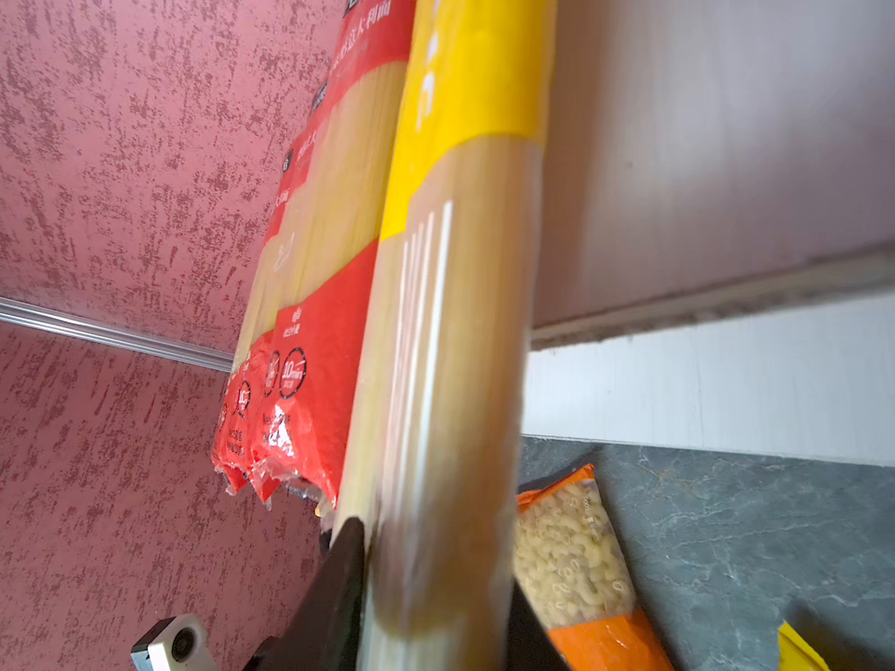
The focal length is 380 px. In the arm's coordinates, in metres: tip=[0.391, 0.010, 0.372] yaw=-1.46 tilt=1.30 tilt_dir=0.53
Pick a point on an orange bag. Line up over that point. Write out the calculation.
Orange bag: at (570, 567)
Going straight down, the gripper lands at: (834, 579)
Error right in the picture ≈ -0.181 m
Error up in the picture ≈ 0.018 m
Picture right, in the arm's axes = (cos(yaw), sin(yaw)) = (cos(-1.46), sin(-1.46)) = (0.111, -0.994)
Picture up, in the arm's axes = (-sin(yaw), cos(yaw)) = (0.994, 0.111)
Move = error right × picture right + error up × picture up = -0.181 × (0.111, -0.994) + 0.018 × (0.994, 0.111) = (-0.002, 0.182) m
New position = tip + move = (0.391, 0.010) + (-0.002, 0.182) = (0.389, 0.192) m
Distance to move = √((-0.002)² + 0.182²) = 0.182 m
Lined up before moving (within 0.02 m)? 0.182 ≥ 0.02, so no
